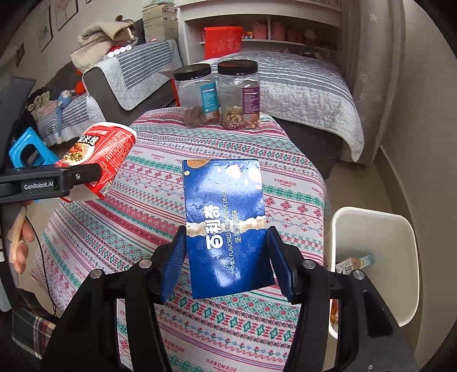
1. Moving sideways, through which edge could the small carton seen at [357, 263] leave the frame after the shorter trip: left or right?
Right.
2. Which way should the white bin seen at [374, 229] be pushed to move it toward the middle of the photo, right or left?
Left.
